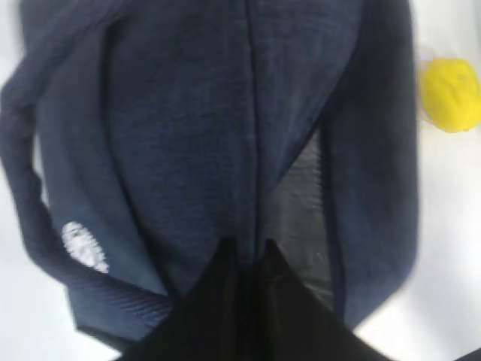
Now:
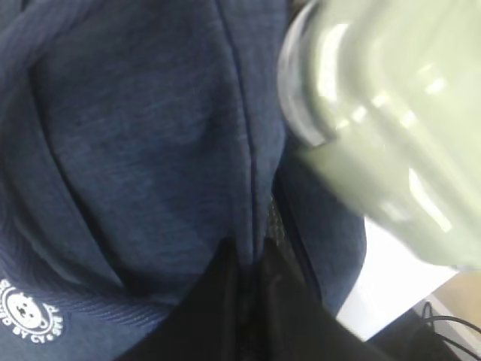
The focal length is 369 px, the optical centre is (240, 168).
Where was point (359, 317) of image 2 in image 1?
[468, 327]
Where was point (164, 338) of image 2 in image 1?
on the gripper
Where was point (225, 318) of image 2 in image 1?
on the gripper
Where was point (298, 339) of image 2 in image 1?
on the gripper
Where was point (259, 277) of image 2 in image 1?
on the gripper
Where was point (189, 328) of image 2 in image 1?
on the gripper
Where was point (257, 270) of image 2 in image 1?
on the gripper
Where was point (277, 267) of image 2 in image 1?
on the gripper
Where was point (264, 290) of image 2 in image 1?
on the gripper
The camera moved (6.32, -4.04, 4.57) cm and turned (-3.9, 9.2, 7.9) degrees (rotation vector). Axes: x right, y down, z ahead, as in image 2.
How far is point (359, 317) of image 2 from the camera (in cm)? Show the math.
In image 1: (468, 327)
Lens distortion: small
Corrected for the turn = (468, 327) rotated by (3.9, -9.2, -7.9) degrees = (405, 261)
Disparity in y = 261 − 317 = -56 px
Pixels from centre = 261 − 168 = 93 px
Depth = (focal length × move down − pixels from centre × move ahead) / disparity = (369 × (-4.04) − 93 × 4.57) / (-56) = (-1490.76 − 425.01) / (-56) = -1915.77 / (-56) = 34.2 cm
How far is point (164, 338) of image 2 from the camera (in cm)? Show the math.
In image 1: it moves with the camera, so can't triangulate
Estimated depth ≈ 6.7 cm
